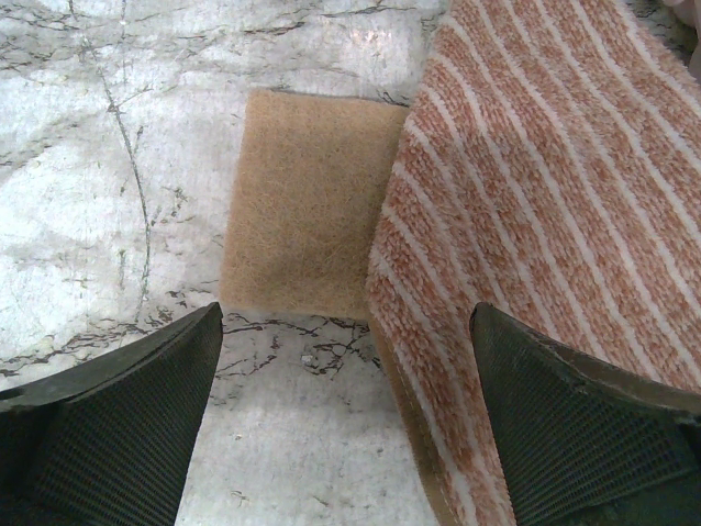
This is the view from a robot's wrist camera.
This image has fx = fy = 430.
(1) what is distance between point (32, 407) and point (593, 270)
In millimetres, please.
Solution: 170mm
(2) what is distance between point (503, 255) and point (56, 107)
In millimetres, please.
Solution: 214mm
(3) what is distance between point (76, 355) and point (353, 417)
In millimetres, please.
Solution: 116mm
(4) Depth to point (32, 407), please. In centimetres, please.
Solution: 6.3cm
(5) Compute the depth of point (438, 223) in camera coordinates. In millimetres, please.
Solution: 162mm
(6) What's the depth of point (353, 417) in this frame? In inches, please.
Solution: 6.7in
